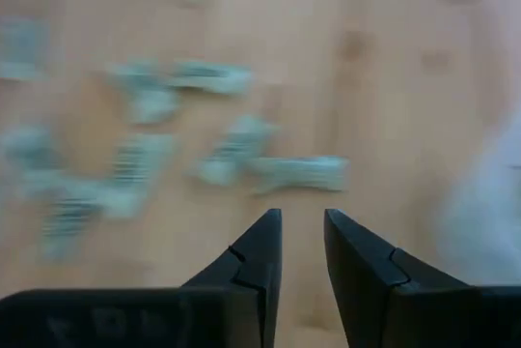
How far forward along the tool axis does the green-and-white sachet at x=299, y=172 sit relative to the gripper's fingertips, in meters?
about 0.084 meters
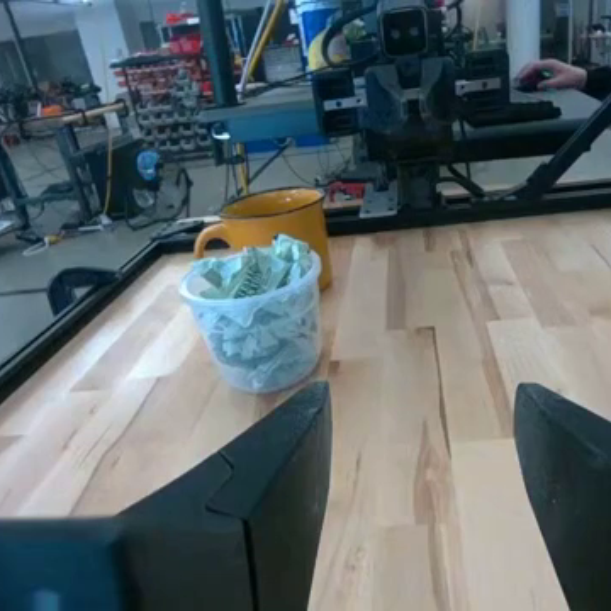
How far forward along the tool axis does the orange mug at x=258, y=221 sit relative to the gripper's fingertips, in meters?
about 0.421 meters
